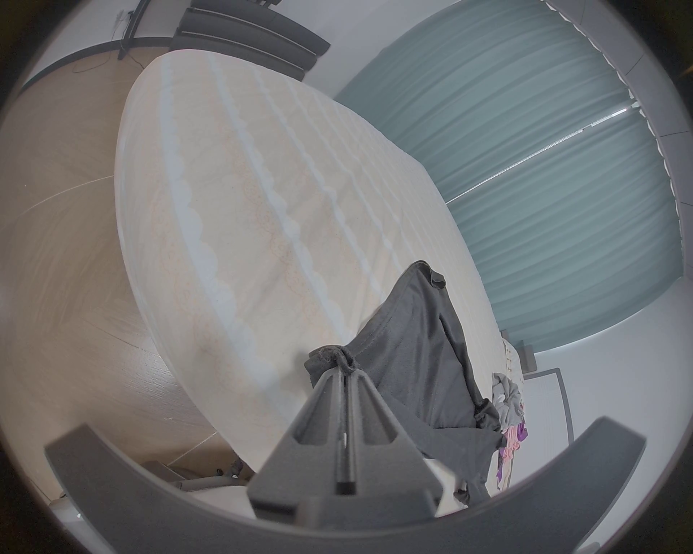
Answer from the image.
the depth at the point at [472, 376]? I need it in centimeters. Approx. 32.6 cm
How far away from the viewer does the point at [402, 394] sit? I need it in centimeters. Approx. 17.6 cm
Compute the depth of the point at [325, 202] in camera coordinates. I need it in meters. Approx. 0.205 m
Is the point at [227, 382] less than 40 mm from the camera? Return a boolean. False
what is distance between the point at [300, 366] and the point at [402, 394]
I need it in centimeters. Approx. 12.4 cm
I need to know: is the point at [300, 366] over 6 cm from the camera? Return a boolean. True
